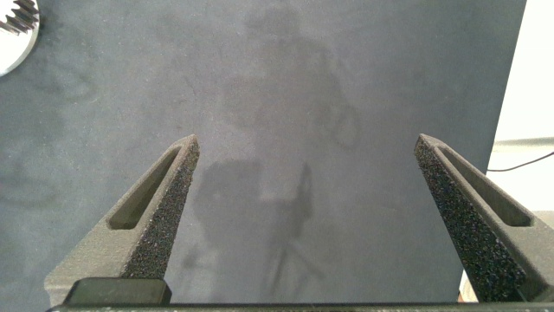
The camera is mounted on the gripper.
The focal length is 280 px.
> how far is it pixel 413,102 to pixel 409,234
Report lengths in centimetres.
approx. 16.3cm
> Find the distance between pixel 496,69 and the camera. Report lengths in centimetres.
approx. 36.8cm
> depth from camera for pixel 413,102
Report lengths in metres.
approx. 0.348m
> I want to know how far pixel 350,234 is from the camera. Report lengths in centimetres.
approx. 33.4cm
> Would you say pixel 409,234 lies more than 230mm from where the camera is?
yep
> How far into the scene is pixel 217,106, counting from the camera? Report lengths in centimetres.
approx. 30.8cm
